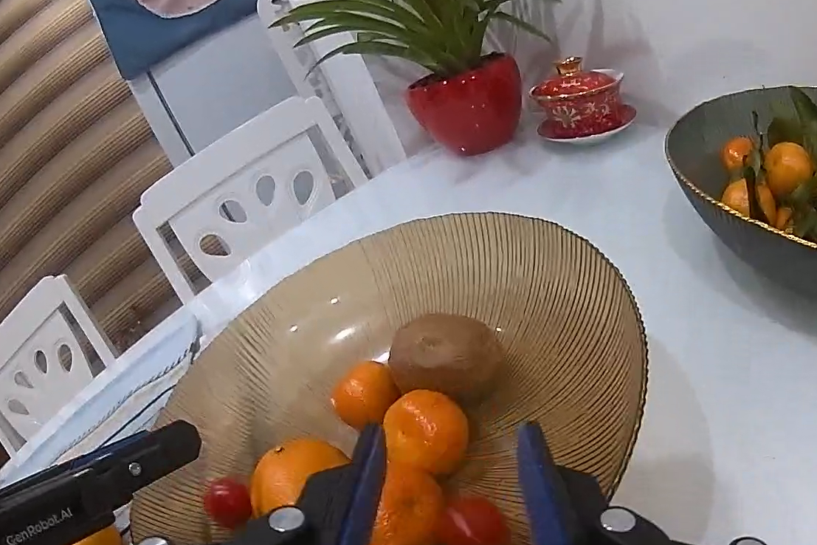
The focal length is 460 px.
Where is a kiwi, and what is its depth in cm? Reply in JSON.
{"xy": [453, 355], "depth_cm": 22.9}
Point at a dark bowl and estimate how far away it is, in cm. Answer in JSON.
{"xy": [781, 258], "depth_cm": 17.6}
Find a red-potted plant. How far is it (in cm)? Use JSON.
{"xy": [429, 8], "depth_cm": 43.9}
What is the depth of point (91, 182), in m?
1.318
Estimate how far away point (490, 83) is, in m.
0.500
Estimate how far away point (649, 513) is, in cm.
17.2
